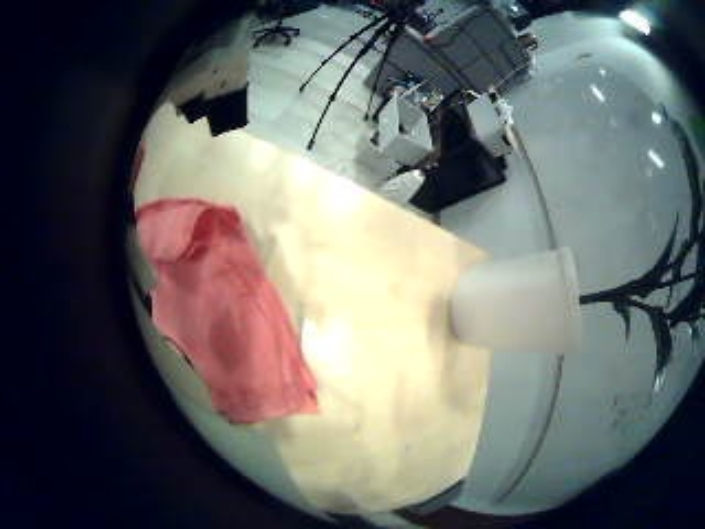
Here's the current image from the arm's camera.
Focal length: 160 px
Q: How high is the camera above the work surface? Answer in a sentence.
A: The lens's height over the work surface is 20.1cm.
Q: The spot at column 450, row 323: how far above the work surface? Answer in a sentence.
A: Measured up from the work surface, the spot at column 450, row 323 is at 0.0cm.
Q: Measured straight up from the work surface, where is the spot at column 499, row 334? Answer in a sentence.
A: The spot at column 499, row 334 is 9.4cm above the work surface.
